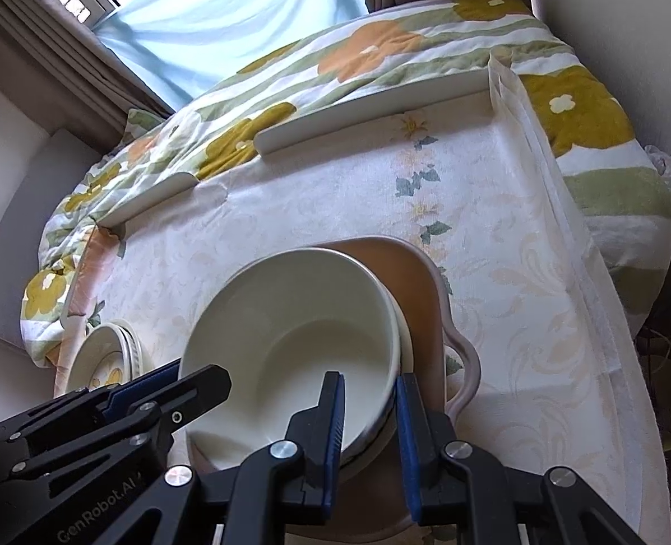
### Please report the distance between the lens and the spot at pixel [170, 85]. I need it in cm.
132

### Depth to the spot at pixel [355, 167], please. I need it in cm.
29

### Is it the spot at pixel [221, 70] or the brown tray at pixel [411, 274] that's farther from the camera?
spot at pixel [221, 70]

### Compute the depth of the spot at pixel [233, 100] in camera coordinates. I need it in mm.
927

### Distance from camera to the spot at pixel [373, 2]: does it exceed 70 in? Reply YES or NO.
NO.

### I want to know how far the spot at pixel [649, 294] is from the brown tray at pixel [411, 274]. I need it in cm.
42

